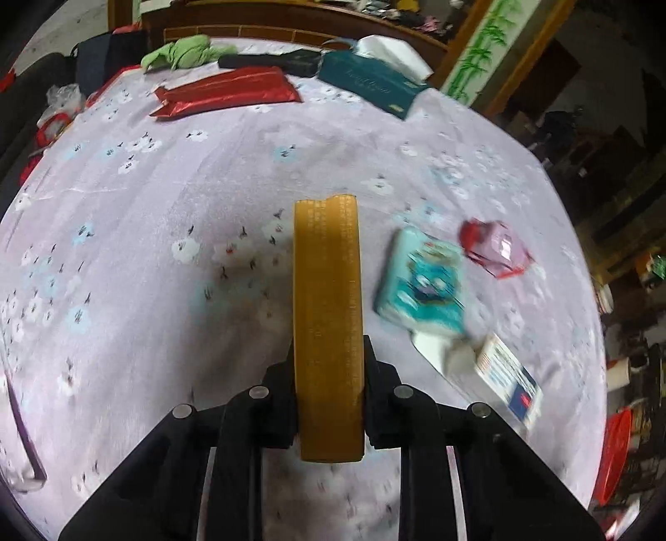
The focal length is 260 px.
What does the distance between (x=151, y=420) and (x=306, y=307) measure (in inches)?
4.69

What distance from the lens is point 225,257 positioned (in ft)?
0.51

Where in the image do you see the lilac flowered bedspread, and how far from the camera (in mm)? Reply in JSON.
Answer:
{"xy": [166, 187], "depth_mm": 164}

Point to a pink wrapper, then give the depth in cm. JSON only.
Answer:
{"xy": [495, 247], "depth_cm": 18.7}

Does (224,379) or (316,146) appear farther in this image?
(316,146)

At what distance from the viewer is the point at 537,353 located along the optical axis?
0.19m

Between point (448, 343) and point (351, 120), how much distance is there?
255mm

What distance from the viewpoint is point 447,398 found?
5.97 inches

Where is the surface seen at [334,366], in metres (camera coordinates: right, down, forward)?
(0.001, 0.030, 0.083)

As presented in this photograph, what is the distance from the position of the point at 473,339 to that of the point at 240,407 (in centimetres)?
17.8

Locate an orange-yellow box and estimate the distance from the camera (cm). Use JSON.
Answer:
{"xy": [327, 291], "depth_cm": 8.7}

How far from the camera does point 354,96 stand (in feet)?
0.95

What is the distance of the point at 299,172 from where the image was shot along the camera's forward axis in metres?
0.20

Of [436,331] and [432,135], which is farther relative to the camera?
[432,135]

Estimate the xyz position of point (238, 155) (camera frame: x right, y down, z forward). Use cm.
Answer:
(-8.1, -10.5, 19.4)

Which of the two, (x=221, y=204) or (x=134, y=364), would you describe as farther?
(x=221, y=204)

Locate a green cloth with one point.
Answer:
(182,52)

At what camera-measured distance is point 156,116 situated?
17.9 centimetres

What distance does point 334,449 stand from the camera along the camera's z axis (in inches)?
3.01

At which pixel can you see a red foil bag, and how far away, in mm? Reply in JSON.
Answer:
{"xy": [227, 89], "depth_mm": 214}

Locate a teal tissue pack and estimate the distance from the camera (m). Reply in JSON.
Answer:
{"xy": [421, 283], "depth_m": 0.156}

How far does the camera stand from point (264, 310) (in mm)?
148

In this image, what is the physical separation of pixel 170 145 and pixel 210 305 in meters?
0.17
